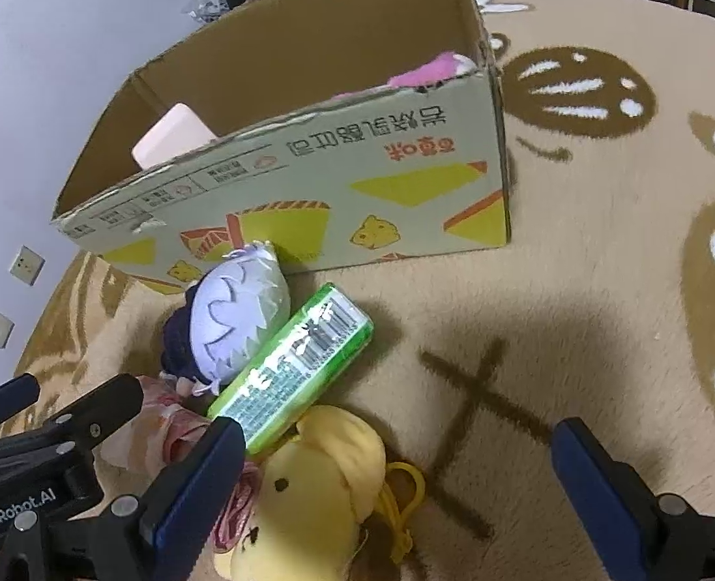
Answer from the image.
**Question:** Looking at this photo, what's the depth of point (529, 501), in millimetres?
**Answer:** 142 mm

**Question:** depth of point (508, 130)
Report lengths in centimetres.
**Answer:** 23.2 cm

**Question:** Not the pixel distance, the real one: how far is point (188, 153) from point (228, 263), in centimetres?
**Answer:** 6.6 cm

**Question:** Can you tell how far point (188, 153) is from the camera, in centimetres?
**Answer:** 14.1 cm

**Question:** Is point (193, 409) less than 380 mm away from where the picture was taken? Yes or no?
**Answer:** yes

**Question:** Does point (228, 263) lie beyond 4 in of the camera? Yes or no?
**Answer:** yes

